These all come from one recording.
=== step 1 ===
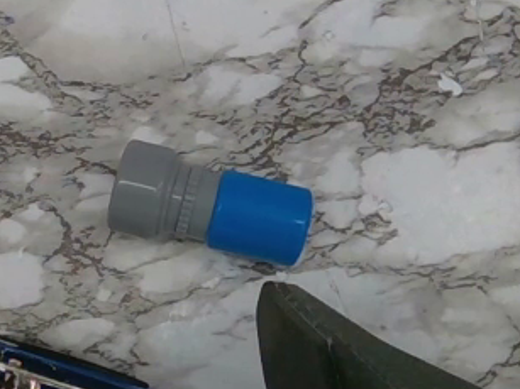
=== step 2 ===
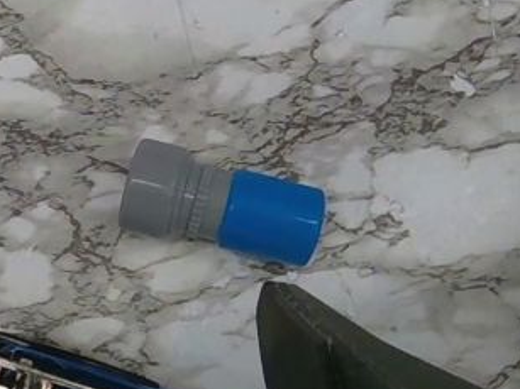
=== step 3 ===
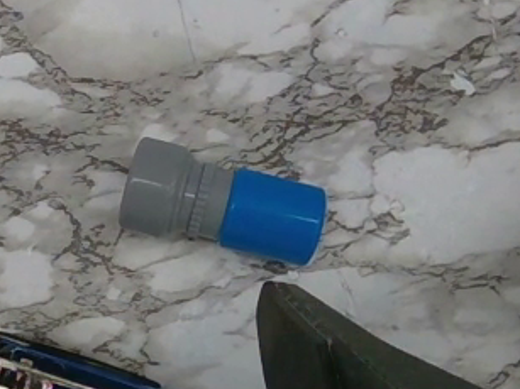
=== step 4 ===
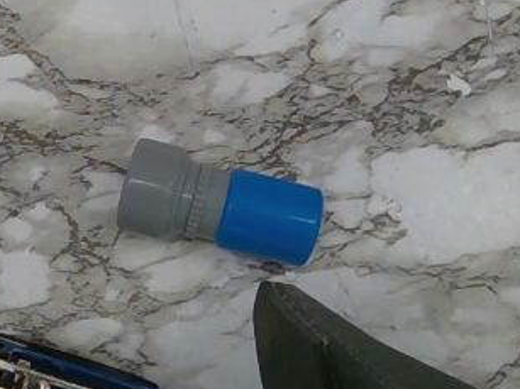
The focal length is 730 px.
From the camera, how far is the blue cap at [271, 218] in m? About 0.243 m.
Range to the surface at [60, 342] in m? About 0.253 m.
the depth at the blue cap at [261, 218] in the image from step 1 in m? About 0.244 m.
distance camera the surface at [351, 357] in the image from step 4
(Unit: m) About 0.106 m.
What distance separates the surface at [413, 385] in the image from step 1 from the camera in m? About 0.097 m.
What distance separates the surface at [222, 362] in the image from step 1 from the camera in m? About 0.258 m.
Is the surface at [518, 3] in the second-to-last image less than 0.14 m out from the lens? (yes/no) No.
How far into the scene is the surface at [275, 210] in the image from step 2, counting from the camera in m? About 0.244 m.
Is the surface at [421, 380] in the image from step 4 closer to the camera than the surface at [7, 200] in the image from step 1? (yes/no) Yes.
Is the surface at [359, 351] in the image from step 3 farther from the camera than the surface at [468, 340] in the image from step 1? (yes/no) No.
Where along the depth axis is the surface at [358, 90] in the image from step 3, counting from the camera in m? About 0.278 m.
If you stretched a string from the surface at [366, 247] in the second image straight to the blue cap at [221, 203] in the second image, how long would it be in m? About 0.057 m.
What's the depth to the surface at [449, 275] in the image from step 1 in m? About 0.269 m.
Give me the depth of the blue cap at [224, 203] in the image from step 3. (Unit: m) About 0.242 m.
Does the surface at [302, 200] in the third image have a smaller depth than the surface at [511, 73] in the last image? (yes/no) Yes.
